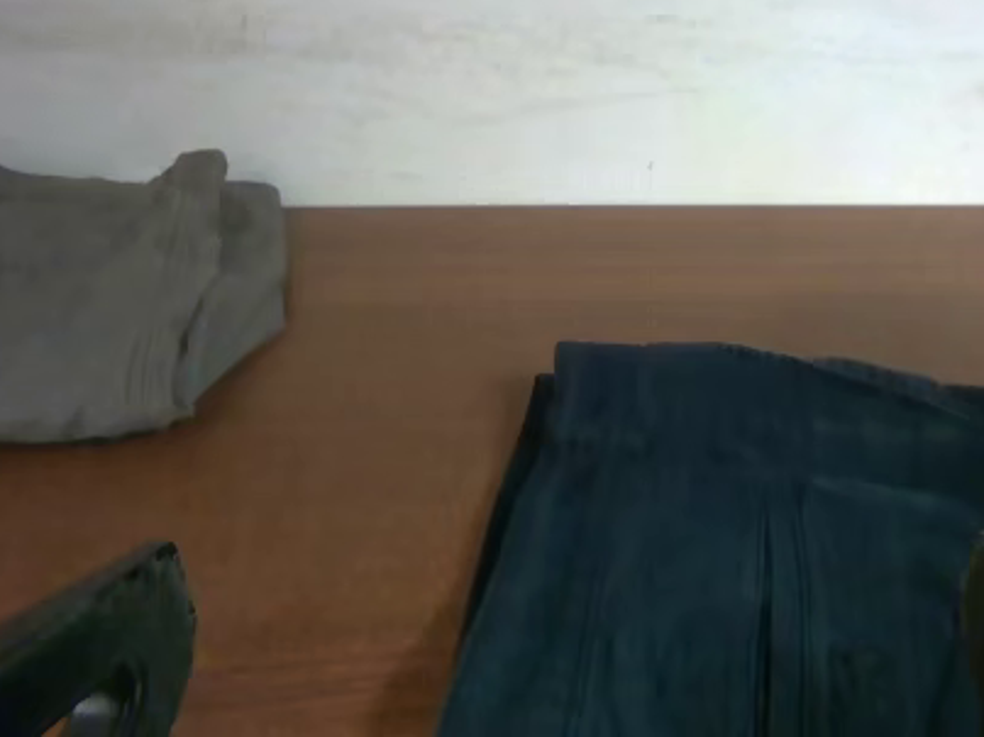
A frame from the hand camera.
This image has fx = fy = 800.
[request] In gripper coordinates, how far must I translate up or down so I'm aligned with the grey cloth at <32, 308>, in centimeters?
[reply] It's 11.5cm down in the gripper's frame.
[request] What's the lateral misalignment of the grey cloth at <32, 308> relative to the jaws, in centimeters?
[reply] From here, 28.9cm to the left.
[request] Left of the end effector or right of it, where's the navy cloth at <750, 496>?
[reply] Hmm, right.
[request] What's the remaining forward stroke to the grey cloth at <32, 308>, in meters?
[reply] Close to 0.299m.
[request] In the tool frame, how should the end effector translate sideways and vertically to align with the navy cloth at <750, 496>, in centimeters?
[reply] It's 7.6cm to the right and 16.0cm down in the gripper's frame.
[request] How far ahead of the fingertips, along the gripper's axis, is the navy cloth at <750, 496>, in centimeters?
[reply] Around 20.6cm forward.
